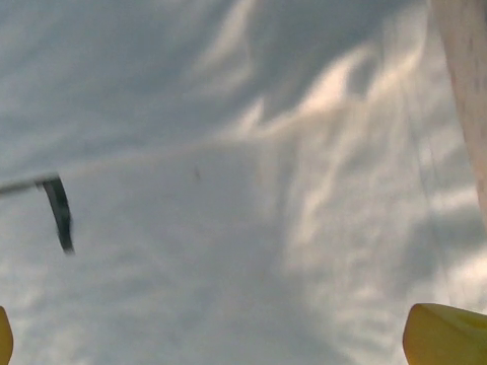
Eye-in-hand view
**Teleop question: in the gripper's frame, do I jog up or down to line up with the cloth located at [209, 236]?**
Down.

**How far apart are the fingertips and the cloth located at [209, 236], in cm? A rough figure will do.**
Approx. 11 cm.

